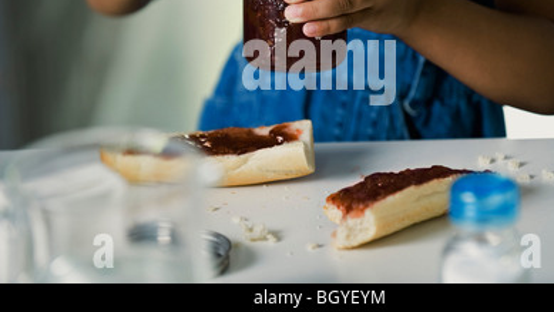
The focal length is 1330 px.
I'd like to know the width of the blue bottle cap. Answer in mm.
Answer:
about 38 millimeters
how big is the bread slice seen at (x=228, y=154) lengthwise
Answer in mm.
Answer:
about 160 millimeters
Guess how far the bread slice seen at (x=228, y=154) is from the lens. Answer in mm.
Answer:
about 1023 millimeters
